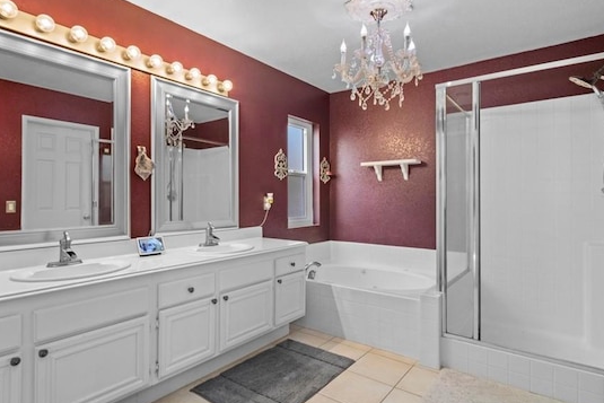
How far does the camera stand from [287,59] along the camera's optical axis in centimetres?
328

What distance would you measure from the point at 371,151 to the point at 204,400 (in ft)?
9.67

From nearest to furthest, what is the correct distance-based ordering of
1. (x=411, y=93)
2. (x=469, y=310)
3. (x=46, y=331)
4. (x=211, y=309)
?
(x=46, y=331), (x=211, y=309), (x=469, y=310), (x=411, y=93)

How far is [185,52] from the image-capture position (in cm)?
269

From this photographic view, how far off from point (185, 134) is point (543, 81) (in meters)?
3.03

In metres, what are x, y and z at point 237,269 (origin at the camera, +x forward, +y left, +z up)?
(2.40, 0.44, -0.46)

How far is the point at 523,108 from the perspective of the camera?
10.3ft

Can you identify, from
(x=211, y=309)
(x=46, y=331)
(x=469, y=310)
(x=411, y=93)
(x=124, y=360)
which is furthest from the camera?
(x=411, y=93)

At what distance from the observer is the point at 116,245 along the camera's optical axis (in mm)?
2224

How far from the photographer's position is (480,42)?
2.96 m

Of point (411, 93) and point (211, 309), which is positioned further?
point (411, 93)

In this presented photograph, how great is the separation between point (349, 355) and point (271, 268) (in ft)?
2.98

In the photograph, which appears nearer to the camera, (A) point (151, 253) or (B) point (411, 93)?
(A) point (151, 253)

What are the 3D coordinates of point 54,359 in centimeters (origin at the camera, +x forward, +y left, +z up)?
(152, 107, -69)

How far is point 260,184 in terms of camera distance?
132 inches

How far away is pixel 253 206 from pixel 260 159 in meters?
0.45

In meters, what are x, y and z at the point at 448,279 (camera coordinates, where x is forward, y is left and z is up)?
(2.74, -1.13, -0.60)

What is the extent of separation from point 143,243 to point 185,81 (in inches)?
48.8

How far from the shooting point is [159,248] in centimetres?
232

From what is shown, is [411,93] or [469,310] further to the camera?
[411,93]

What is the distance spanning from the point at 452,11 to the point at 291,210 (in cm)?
238

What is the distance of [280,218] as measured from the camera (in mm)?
3612

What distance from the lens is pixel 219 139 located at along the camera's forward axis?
9.61ft
